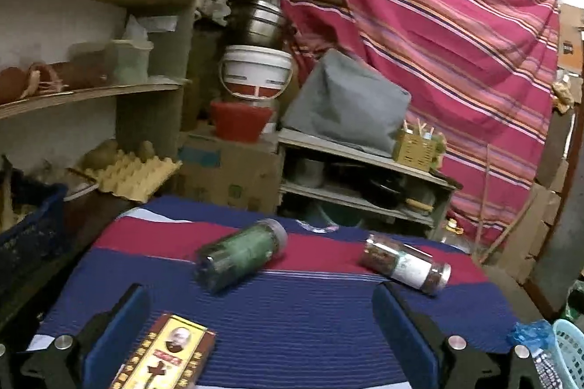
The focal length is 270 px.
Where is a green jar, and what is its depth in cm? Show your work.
Position in the image: (242, 255)
Opposite edges: (231, 234), (250, 276)
Apparent span = √((250 - 231)² + (276 - 234)²) = 46 px
Physical span ≈ 5.8 cm
Depth = focal length × physical span / apparent span = 270 × 5.8 / 46 = 34.0 cm
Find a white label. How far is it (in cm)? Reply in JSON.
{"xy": [407, 264], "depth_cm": 36.0}
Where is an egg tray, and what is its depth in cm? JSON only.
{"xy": [136, 176], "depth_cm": 73.3}
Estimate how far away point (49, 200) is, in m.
0.371
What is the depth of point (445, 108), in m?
1.113
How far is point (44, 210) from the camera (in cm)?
35.6
